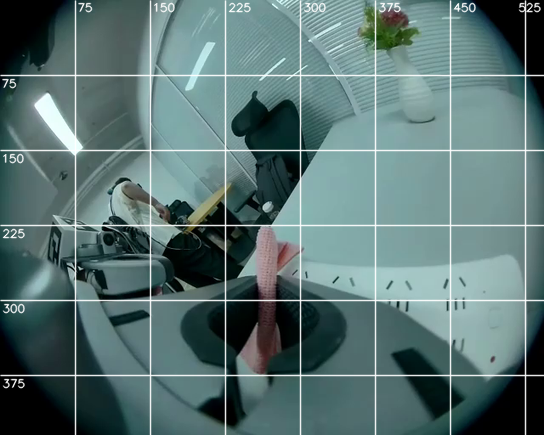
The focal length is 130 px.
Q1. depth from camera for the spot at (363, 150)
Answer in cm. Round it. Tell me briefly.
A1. Depth: 26 centimetres.

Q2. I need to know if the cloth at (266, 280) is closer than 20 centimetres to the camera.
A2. Yes

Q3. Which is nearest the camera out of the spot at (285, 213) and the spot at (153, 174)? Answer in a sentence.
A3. The spot at (285, 213) sits closer.

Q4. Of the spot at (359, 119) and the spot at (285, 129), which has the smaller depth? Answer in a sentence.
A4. The spot at (359, 119) is closer.

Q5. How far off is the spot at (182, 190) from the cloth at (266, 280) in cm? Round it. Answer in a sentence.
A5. It comes to 359 centimetres.

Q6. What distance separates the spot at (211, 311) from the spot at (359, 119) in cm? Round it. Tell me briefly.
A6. Roughly 77 centimetres in a straight line.

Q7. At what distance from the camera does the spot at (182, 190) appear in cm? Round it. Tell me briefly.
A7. Approximately 286 centimetres.

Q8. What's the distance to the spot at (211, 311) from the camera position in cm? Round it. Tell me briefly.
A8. Roughly 5 centimetres.

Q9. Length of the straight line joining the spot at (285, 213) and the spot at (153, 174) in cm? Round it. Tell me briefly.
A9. approx 368 centimetres

